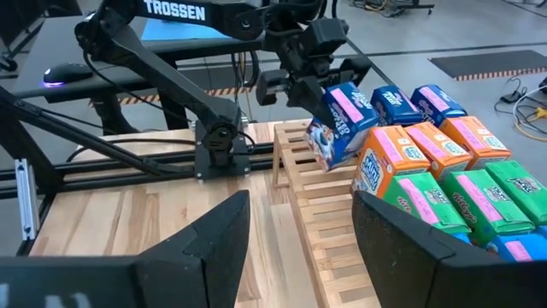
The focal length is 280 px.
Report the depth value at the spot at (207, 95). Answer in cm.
The spot at (207, 95) sits about 55.3cm away.
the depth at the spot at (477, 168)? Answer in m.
About 0.319m from the camera.
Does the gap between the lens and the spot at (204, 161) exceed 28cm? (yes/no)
yes
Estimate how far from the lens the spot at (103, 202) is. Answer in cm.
Roughly 58.4cm.
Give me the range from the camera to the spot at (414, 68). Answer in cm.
It's about 308.0cm away.
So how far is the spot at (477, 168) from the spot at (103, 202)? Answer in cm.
About 66.5cm.
